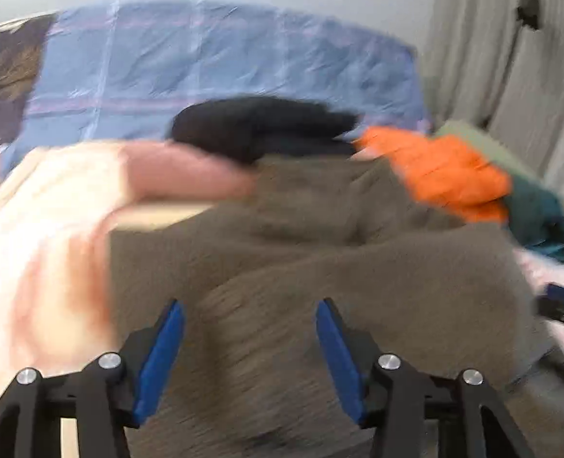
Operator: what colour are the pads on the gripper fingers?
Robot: the gripper pads are blue.
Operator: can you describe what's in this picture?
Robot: two black grippers reach toward a crumpled grey-brown piece of fabric, with more fabric items in different colours piled behind it.
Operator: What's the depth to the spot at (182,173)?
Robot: 373 millimetres
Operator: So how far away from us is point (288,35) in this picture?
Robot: 933 millimetres
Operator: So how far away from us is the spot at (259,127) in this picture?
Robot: 379 millimetres
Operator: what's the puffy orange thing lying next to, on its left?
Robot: a black folded item
